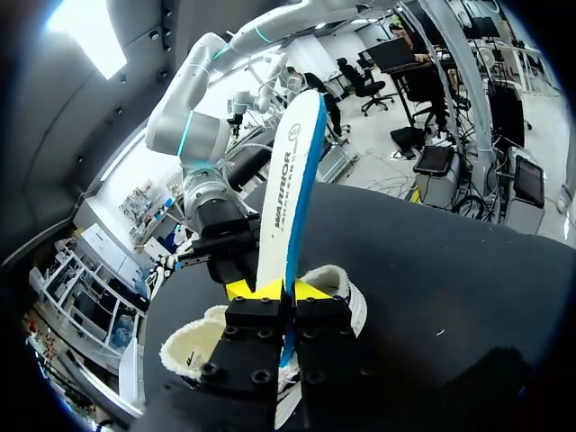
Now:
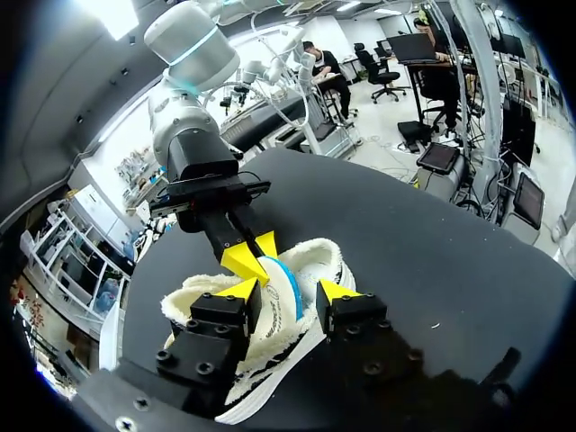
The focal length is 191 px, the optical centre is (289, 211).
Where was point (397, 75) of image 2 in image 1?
[382, 83]
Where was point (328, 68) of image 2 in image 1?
[315, 89]
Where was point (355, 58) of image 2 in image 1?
[339, 73]
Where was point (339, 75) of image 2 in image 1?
[327, 93]
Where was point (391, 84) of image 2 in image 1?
[379, 93]
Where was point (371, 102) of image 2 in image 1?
[361, 115]
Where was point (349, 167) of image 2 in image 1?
[347, 191]
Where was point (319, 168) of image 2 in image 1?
[319, 195]
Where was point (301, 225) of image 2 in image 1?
[307, 254]
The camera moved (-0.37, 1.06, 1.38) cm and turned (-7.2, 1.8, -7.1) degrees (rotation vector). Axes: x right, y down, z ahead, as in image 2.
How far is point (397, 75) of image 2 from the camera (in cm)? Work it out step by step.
In image 1: (382, 83)
Lens distortion: too large to triangulate
Estimated depth ≈ 216.1 cm
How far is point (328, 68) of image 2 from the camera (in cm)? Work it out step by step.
In image 1: (315, 89)
Lens distortion: too large to triangulate
Estimated depth ≈ 185.3 cm
